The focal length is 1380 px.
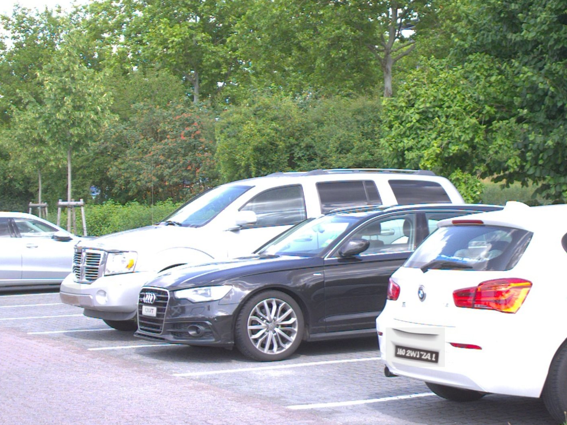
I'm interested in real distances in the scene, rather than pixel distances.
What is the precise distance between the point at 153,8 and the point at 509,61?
36160mm

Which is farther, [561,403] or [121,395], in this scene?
[121,395]

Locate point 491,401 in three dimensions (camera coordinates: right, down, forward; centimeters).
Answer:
(135, 121, 893)

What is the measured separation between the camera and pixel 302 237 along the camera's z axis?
1483 cm

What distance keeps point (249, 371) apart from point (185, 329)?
31.1 inches

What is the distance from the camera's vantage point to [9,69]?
6996 centimetres

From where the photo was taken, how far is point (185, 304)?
12.8m

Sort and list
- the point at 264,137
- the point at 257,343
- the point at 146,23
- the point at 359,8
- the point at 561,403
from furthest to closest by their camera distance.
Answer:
the point at 146,23, the point at 359,8, the point at 264,137, the point at 257,343, the point at 561,403

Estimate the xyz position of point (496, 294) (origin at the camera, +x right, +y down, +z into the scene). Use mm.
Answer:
(1341, 515, 8715)

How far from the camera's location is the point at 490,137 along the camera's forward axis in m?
22.0

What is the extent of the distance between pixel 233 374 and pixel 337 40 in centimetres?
3159

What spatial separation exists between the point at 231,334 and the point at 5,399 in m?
2.51

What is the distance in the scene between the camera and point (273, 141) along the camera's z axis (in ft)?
103

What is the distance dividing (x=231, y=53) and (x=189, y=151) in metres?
17.2

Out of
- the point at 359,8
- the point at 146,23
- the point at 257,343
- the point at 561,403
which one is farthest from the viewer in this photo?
the point at 146,23

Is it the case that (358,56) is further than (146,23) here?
No

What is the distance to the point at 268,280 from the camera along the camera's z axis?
12969 millimetres

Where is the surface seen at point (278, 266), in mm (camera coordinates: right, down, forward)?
(-52, 520, 13362)

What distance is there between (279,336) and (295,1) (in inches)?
1216

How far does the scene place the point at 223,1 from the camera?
55.6 meters

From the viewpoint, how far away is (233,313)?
503 inches

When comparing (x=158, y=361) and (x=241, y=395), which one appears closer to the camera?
(x=241, y=395)

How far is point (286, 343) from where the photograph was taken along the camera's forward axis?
13.0m
